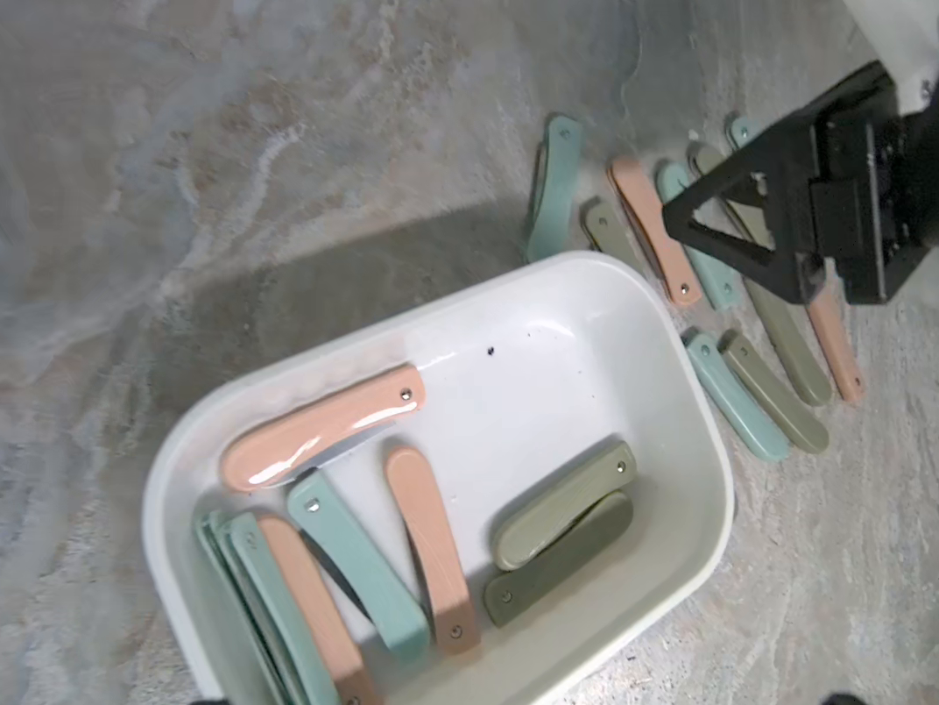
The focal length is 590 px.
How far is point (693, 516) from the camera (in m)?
0.311
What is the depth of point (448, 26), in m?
0.351
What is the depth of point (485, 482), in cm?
31.5
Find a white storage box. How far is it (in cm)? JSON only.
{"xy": [585, 373], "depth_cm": 34.9}
